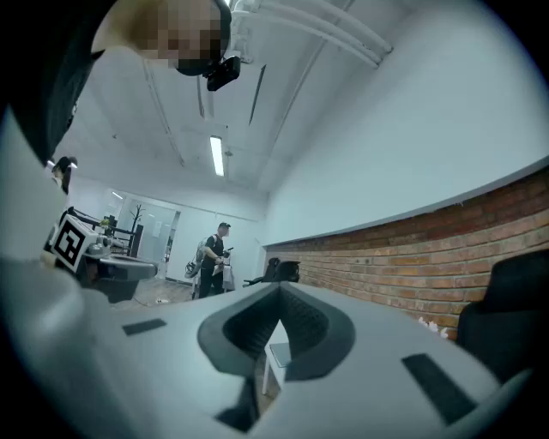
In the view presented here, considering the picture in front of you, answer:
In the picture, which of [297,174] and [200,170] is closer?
[297,174]

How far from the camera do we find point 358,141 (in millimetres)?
864

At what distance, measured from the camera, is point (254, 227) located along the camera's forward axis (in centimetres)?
378.9

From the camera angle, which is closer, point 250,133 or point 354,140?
point 354,140

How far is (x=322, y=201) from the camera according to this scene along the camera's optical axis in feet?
4.04

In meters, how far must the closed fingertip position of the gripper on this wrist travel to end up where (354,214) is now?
0.89

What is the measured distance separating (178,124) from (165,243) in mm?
3079

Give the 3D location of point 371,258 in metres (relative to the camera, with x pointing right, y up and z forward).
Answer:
(0.634, -0.275, 0.736)

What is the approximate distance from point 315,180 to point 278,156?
1499 mm

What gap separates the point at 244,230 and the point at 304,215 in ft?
8.24

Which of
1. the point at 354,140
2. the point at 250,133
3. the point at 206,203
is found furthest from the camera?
the point at 206,203

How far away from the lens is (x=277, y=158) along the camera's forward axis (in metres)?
2.66

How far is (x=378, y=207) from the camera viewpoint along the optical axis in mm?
639

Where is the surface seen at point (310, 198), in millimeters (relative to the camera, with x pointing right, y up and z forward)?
(391, 228, 1479)

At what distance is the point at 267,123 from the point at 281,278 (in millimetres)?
2421

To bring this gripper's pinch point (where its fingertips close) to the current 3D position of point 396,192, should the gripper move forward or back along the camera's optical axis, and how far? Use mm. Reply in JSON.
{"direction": "forward", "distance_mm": 431}

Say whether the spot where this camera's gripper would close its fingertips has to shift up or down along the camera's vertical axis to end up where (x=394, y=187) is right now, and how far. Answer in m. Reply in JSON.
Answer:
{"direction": "up", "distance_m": 0.220}

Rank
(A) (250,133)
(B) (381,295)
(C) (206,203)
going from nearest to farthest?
(B) (381,295), (A) (250,133), (C) (206,203)

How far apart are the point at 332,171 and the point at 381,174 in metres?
0.56

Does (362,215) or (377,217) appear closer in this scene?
(377,217)

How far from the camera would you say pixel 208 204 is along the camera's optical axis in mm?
3547

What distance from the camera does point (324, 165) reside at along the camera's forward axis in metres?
1.31

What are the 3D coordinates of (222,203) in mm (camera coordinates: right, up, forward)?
(-1654, 428, 3687)

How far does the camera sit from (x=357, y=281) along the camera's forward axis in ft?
2.60

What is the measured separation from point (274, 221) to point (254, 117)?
6.925 ft

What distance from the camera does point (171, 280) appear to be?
2.70m

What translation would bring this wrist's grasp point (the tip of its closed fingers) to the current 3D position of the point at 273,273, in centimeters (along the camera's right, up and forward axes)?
(-7.6, -99.3, 218.0)
